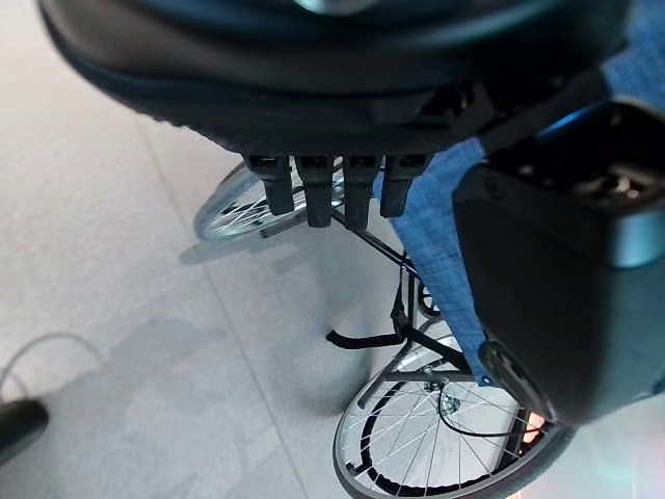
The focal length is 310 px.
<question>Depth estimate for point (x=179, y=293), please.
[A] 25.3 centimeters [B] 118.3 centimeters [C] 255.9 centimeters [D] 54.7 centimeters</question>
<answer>D</answer>
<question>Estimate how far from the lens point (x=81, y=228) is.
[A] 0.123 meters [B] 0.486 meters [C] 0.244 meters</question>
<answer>B</answer>
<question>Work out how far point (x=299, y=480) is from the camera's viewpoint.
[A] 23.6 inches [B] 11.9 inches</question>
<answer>A</answer>
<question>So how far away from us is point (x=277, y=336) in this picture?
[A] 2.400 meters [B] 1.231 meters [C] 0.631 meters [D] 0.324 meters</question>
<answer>C</answer>
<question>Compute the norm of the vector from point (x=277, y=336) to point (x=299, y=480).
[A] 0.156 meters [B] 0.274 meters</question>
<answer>B</answer>
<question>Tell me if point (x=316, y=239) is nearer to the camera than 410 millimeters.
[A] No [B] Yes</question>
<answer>A</answer>
